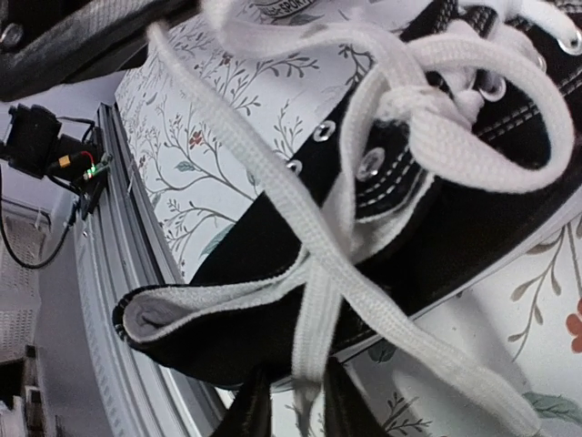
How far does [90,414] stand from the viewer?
0.761 ft

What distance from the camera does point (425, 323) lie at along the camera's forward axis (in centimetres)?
9.5

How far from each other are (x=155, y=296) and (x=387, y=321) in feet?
0.231

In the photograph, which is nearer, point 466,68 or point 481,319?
point 466,68

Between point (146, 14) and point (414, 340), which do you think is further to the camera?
point (414, 340)

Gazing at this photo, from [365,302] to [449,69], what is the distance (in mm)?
59

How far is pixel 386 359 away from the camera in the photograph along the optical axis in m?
0.099

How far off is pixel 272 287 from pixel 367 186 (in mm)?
39

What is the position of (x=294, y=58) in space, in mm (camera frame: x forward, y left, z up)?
(176, -1, 98)

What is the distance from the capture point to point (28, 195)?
521mm

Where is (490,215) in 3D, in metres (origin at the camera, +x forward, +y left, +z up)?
(0.069, -0.051, 0.000)

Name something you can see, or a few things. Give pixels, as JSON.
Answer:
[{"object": "loose lace strand", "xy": [314, 337]}]

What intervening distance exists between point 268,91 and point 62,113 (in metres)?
0.571

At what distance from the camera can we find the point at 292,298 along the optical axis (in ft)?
0.282

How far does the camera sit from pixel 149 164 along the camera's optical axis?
259mm

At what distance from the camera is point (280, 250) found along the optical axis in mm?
89

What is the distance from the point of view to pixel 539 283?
2.94 inches

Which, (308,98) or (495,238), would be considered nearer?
(495,238)
